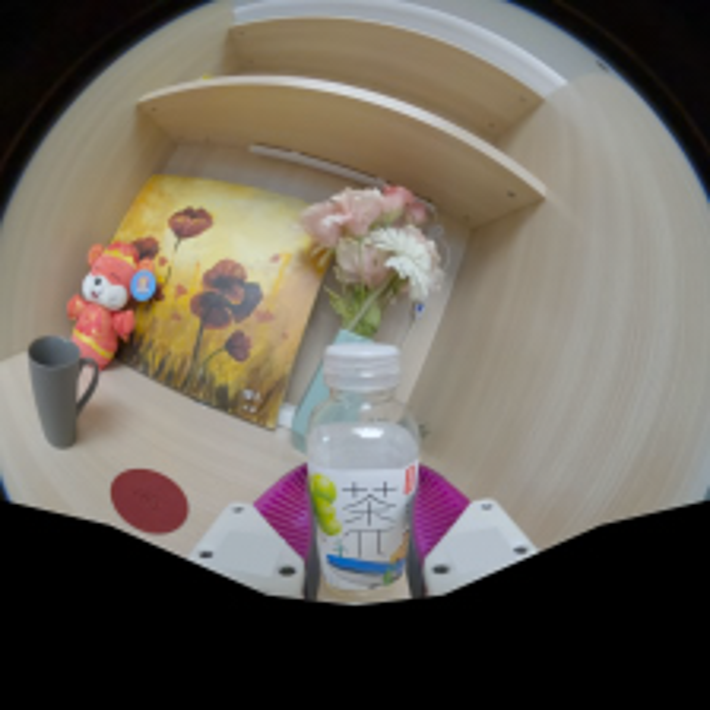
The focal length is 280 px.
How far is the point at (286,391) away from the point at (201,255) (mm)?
about 302 mm
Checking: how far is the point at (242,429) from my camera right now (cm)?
about 40.9 cm
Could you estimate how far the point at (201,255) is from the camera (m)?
about 0.417 m
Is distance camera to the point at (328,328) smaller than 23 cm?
no
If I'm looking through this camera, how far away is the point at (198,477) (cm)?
about 25.7 cm
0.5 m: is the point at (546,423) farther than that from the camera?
no
